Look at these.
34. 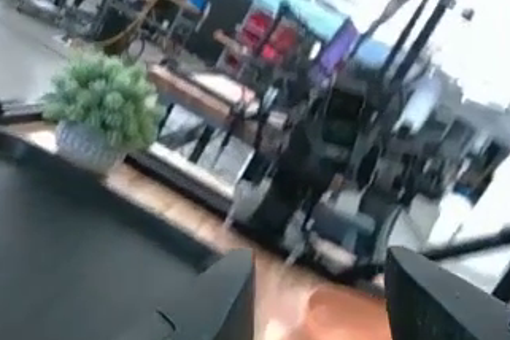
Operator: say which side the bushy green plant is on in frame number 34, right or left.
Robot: left
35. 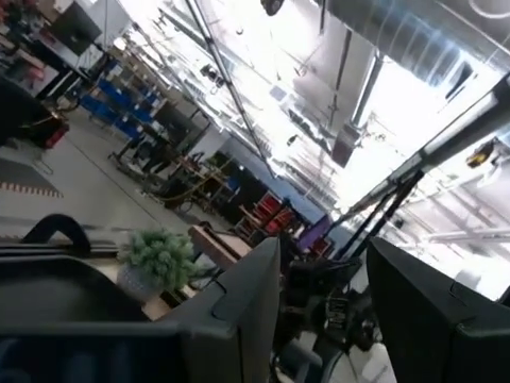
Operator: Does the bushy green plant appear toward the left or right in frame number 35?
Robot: left
